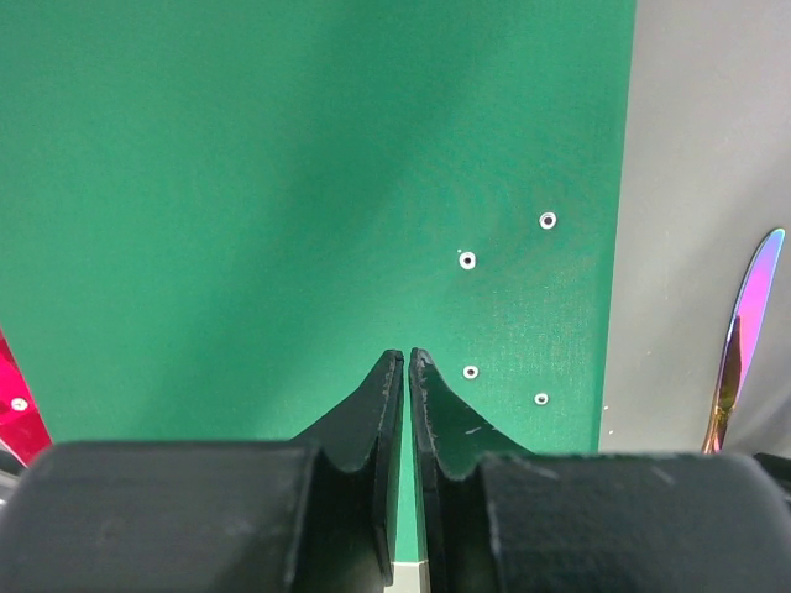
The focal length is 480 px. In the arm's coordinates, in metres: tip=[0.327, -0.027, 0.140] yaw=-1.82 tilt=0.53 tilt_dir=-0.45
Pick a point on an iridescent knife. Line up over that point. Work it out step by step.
Iridescent knife: pixel (757, 284)
Where the gripper would land: (390, 294)
Gap right in the image ≈ 0.225 m
Gap up in the image ≈ -0.026 m, after correcting for the viewing angle (in raw pixels, the point is above the landing spot)
Image right, in the arm's axes = (cos(yaw), sin(yaw)) = (cos(-1.82), sin(-1.82)) = (-0.247, -0.969)
Image up, in the arm's axes = (-sin(yaw), cos(yaw)) = (0.969, -0.247)
Move = gap right × image right + gap up × image up = 0.225 × (-0.247, -0.969) + (-0.026) × (0.969, -0.247) = (-0.081, -0.212) m
New position = tip + move = (0.327, -0.027) + (-0.081, -0.212) = (0.246, -0.239) m
Length of the move = √((-0.081)² + (-0.212)²) = 0.227 m
Lined up already (within 0.02 m)? 0.227 ≥ 0.02, so no
